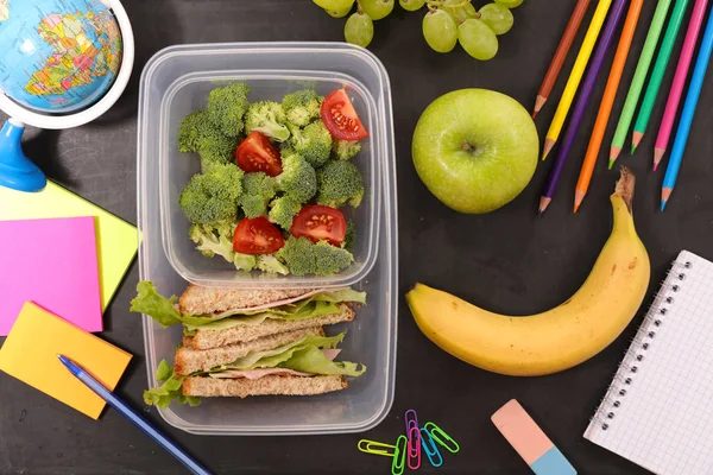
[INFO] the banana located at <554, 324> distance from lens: 62.0 cm
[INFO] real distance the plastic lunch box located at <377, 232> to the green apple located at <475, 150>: 8.0 cm
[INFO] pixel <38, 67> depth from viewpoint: 56.9 cm
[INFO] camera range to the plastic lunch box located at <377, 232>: 60.4 cm
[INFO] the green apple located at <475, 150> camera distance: 59.5 cm
